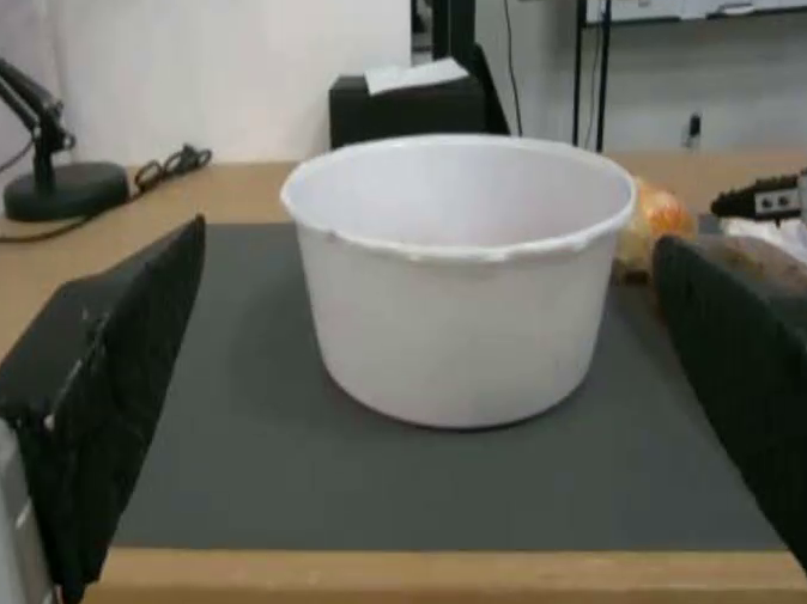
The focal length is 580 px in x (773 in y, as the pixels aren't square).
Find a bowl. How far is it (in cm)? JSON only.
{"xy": [460, 276], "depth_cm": 28.9}
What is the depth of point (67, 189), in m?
0.688
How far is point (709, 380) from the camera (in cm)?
10.4
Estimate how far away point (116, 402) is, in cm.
9.2
